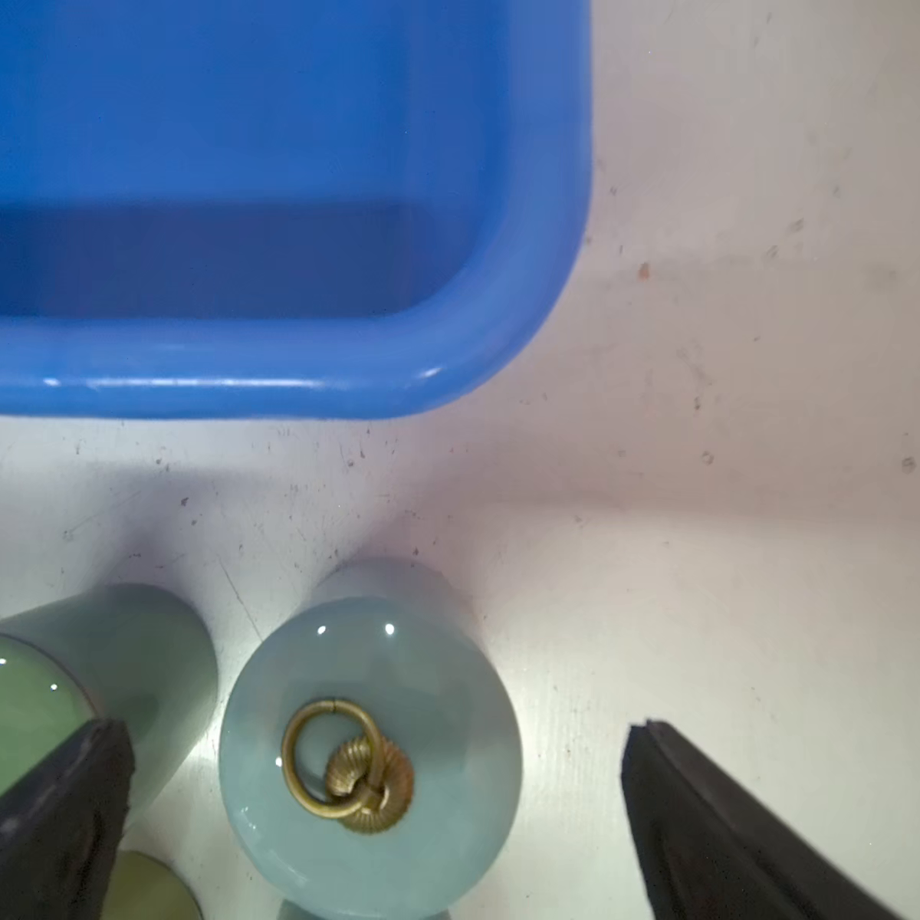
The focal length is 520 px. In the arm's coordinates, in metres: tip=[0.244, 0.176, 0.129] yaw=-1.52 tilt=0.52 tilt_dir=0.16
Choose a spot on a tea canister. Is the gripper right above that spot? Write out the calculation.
Tea canister: pixel (432, 717)
Going straight down, the gripper lands at: (400, 684)
Gap right in the picture ≈ 0.008 m
Gap up in the picture ≈ -0.008 m
Picture right, in the arm's axes = (cos(yaw), sin(yaw)) = (cos(-1.52), sin(-1.52)) = (0.051, -0.999)
Picture up, in the arm's axes = (-sin(yaw), cos(yaw)) = (0.999, 0.051)
Move = gap right × picture right + gap up × picture up = 0.008 × (0.051, -0.999) + (-0.008) × (0.999, 0.051) = (-0.008, -0.008) m
Goal = tip + move = (0.244, 0.176) + (-0.008, -0.008) = (0.236, 0.168) m
Distance to move = √((-0.008)² + (-0.008)²) = 0.011 m
Lined up (within 0.02 m)? 0.011 < 0.02, so yes
